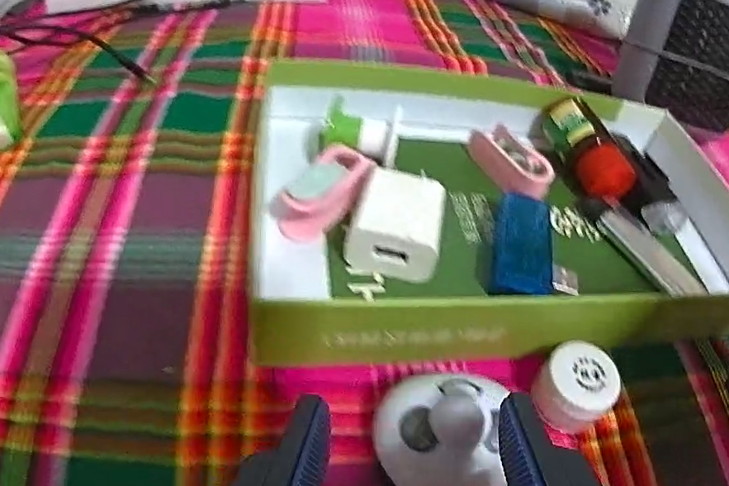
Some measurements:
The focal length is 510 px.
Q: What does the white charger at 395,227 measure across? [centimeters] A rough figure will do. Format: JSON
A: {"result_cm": 3}
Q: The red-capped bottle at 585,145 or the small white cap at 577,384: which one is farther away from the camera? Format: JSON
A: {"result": "red-capped bottle"}
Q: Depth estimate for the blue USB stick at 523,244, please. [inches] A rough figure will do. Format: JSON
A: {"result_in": 8}
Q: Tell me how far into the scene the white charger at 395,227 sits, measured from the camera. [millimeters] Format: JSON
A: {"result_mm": 181}
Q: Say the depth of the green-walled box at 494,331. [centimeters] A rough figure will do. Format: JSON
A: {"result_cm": 16}
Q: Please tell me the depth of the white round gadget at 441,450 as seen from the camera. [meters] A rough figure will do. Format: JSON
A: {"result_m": 0.13}
